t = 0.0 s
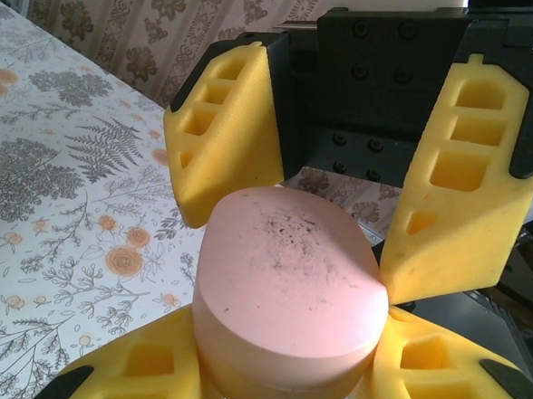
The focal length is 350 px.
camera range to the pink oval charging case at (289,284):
65 mm
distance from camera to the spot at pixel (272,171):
145 mm
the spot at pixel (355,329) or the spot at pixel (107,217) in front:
the spot at pixel (355,329)
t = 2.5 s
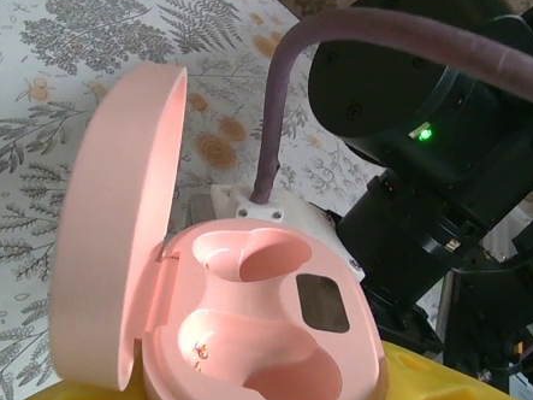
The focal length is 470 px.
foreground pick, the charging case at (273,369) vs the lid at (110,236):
the lid
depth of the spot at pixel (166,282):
81 mm
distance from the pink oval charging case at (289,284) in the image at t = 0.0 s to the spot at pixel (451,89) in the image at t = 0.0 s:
65 mm
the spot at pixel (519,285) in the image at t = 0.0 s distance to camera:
1224 mm
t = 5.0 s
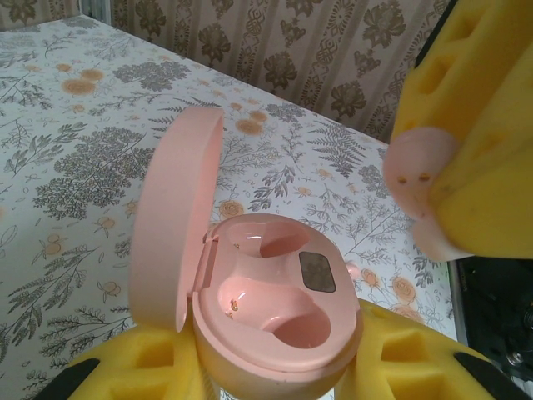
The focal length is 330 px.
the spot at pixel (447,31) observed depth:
78 mm
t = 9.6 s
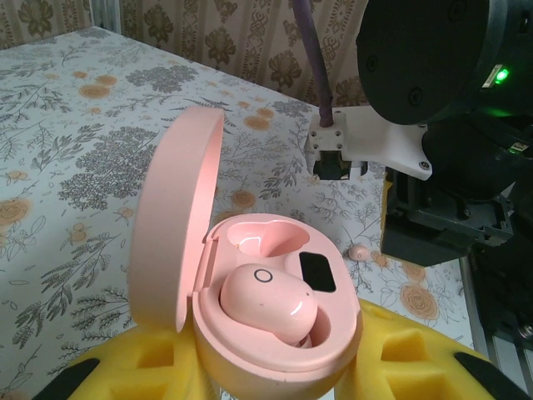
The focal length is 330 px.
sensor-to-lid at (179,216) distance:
54 mm
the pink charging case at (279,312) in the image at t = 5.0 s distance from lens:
76 mm
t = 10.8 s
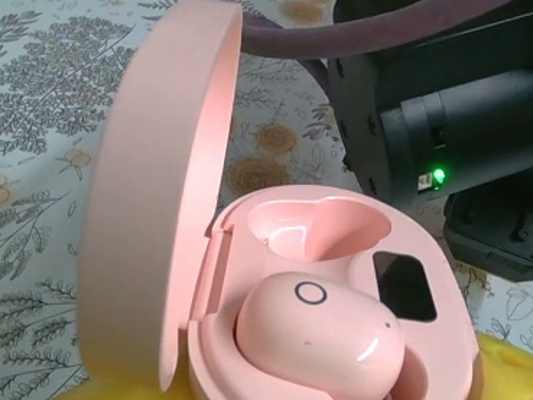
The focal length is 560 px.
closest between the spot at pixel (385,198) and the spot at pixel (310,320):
the spot at pixel (310,320)
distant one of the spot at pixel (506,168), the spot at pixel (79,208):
the spot at pixel (79,208)
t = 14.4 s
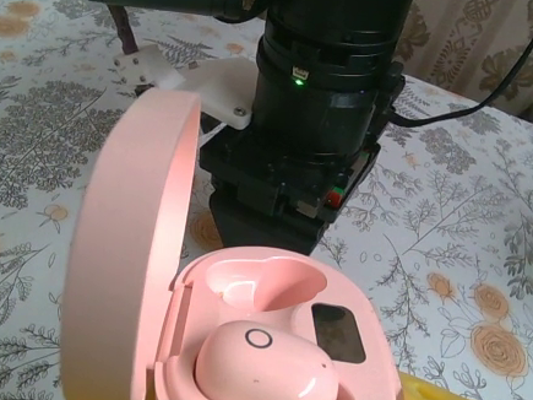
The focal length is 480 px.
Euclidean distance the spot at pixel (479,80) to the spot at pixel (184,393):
641 mm
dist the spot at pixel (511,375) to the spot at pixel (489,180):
210 mm
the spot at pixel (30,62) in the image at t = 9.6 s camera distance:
482 mm
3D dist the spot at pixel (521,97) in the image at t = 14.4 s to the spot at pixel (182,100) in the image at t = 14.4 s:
640 mm
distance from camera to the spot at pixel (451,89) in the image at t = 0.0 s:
88 mm
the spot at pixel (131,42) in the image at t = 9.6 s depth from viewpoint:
617 mm
